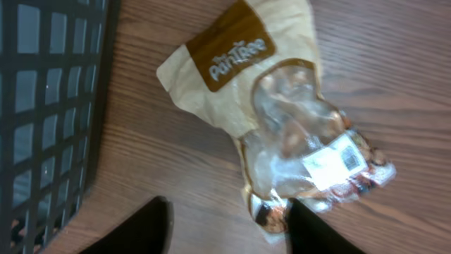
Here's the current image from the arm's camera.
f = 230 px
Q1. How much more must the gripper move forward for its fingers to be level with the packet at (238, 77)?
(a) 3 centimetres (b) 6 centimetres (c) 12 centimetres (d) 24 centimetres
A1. c

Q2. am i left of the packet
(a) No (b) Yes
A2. b

